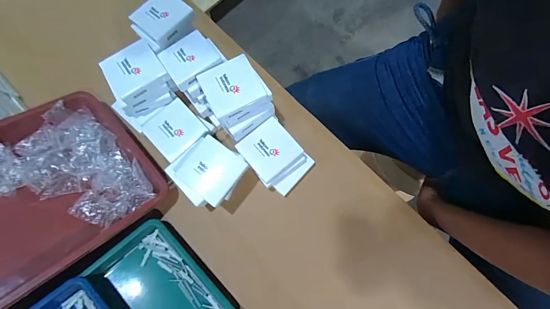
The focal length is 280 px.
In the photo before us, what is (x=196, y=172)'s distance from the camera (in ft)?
1.447

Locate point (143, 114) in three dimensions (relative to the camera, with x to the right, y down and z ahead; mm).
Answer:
(-237, -72, 503)

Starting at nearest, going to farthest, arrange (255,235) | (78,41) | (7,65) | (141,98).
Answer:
(141,98)
(255,235)
(7,65)
(78,41)

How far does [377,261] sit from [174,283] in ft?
1.238

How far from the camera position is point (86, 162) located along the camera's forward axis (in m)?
0.487

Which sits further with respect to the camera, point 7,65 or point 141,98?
point 7,65

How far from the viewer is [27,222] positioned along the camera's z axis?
43.9cm

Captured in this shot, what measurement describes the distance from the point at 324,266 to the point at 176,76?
17.45 inches

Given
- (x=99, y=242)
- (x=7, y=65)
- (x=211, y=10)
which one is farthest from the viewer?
(x=211, y=10)

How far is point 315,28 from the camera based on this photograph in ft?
4.934

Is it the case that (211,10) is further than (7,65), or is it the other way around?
(211,10)

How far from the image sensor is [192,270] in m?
0.477

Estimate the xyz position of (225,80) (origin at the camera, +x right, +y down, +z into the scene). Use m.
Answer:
(-0.077, -0.116, 0.432)

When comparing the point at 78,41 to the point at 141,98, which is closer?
the point at 141,98

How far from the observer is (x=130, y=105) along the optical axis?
0.472m

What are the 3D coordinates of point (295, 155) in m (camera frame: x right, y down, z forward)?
(0.035, 0.002, 0.475)

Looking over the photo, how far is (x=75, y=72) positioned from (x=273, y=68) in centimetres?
83.2

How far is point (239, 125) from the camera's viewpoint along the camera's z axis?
1.499ft

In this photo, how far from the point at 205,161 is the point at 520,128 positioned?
38.6 cm

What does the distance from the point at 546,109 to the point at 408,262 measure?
0.405 m

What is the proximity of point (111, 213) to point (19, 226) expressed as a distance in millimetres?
131

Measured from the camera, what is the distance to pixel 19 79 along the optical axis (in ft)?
2.224

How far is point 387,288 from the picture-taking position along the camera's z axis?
0.518 meters
